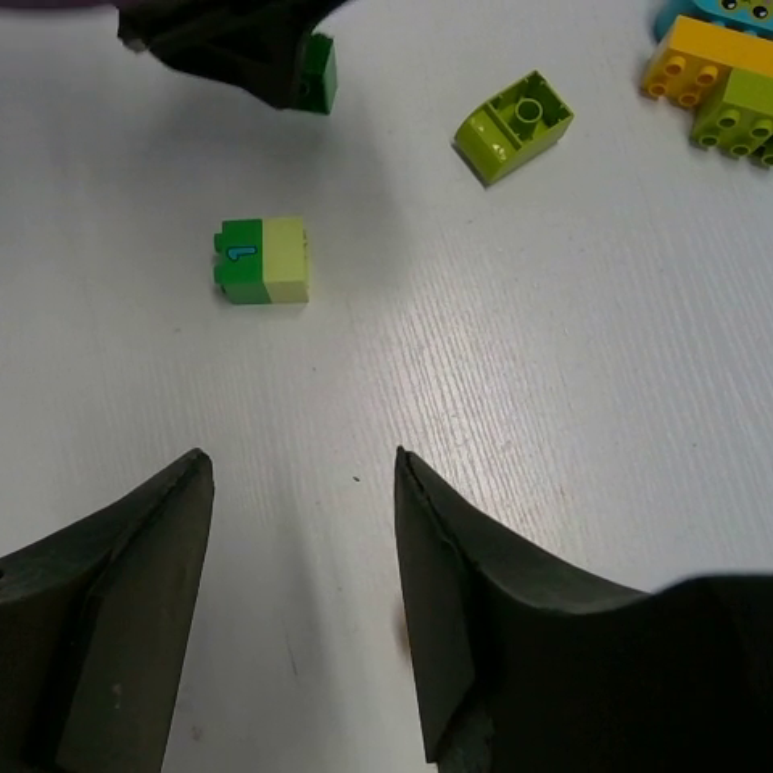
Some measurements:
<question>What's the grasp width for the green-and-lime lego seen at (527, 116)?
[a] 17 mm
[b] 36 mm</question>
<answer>b</answer>
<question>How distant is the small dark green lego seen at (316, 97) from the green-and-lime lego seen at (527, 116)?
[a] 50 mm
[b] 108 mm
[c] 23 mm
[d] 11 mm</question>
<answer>b</answer>
